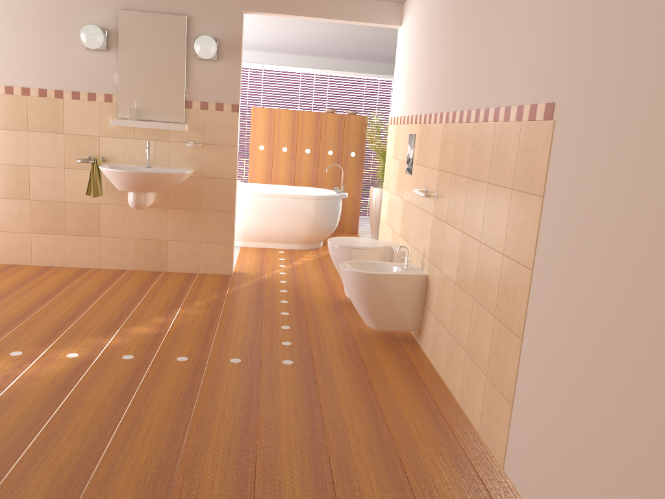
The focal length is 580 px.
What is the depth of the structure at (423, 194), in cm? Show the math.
Edge pixels: (413, 191), (437, 195)
True size ≈ 14.7 cm
Size in the image = sqrt((437 - 413)^2 + (195 - 191)^2) = 24 px
Distance from the camera = focal length * true size / size in the image = 580 * 14.7 / 24 = 355.2 cm
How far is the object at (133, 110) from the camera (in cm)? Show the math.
Edge pixels: (136, 101), (136, 120)
True size ≈ 14.9 cm
Size in the image = 120 - 101 = 19 px
Distance from the camera = focal length * true size / size in the image = 580 * 14.9 / 19 = 454.8 cm
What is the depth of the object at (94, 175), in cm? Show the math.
Edge pixels: (98, 159), (91, 196)
True size ≈ 28.7 cm
Size in the image = sqrt((98 - 91)^2 + (196 - 159)^2) = 38 px
Distance from the camera = focal length * true size / size in the image = 580 * 28.7 / 38 = 438.1 cm
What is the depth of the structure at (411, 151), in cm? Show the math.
Edge pixels: (412, 133), (408, 174)
True size ≈ 28.7 cm
Size in the image = sqrt((412 - 408)^2 + (174 - 133)^2) = 41 px
Distance from the camera = focal length * true size / size in the image = 580 * 28.7 / 41 = 406.0 cm
